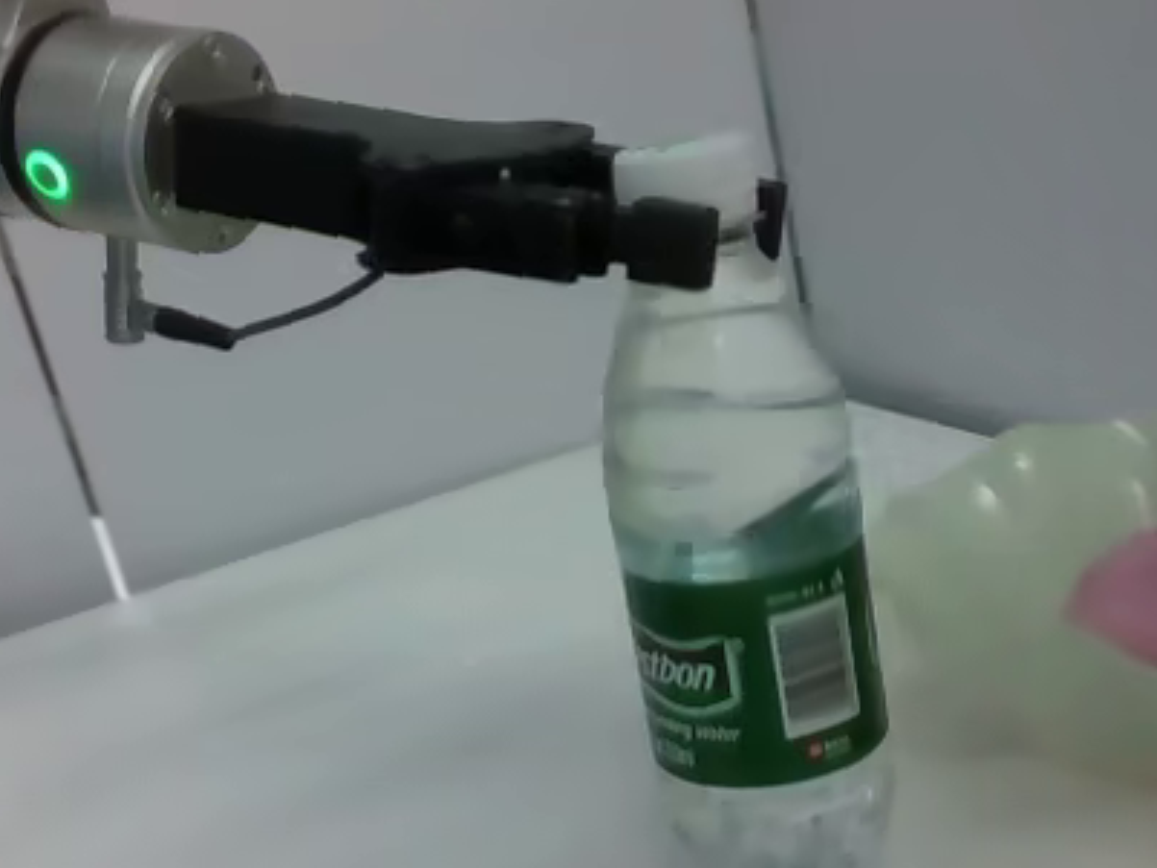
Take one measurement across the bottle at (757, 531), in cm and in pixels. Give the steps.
Real size ≈ 6.0 cm
Endpoints: (618, 552), (860, 516)
Size in pixels = sqrt((860 - 618)^2 + (552 - 516)^2) = 245 px
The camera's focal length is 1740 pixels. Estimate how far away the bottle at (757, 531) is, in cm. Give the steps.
Distance from the camera = focal length * real size / size in pixels = 1740 * 6.0 / 245 = 42.6 cm
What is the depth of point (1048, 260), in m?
0.756
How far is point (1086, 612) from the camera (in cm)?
51.6
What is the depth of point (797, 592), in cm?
41.5
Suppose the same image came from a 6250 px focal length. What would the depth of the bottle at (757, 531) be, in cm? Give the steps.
Distance from the camera = focal length * real size / size in pixels = 6250 * 6.0 / 245 = 153.1 cm
